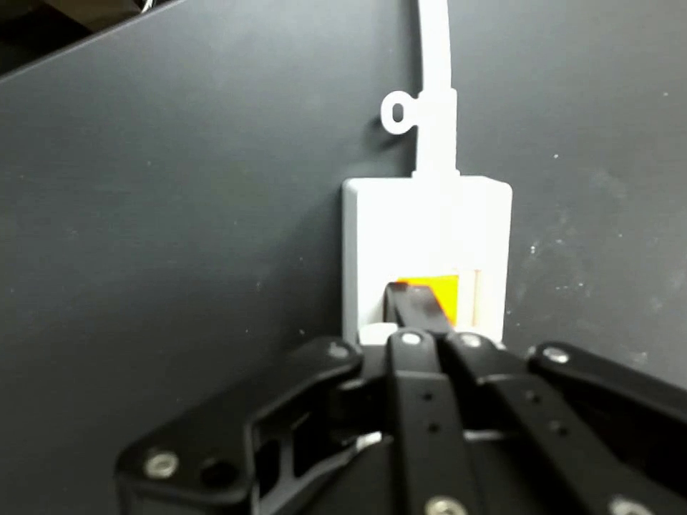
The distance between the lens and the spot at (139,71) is 18 centimetres.
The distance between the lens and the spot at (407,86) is 20 centimetres.
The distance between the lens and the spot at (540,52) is 20 centimetres.
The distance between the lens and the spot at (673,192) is 23 centimetres.
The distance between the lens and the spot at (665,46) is 21 centimetres.
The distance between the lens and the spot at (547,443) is 9 centimetres.
